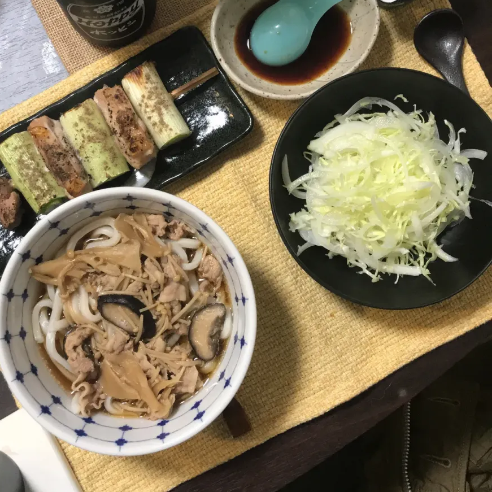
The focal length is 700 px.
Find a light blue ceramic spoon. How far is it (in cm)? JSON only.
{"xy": [303, 4], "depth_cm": 50.2}
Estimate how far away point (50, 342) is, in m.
0.42
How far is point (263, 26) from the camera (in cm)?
50.2
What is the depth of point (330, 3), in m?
0.50
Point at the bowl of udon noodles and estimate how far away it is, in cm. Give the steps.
Pixel: (125, 322)
Opposite edges: (90, 450), (161, 192)
Size in pixels = √((161 - 90)² + (450 - 192)²) = 268 px
Real size ≈ 16.3 cm
Distance from the camera = focal length × real size / size in pixels = 700 × 16.3 / 268 = 42.6 cm
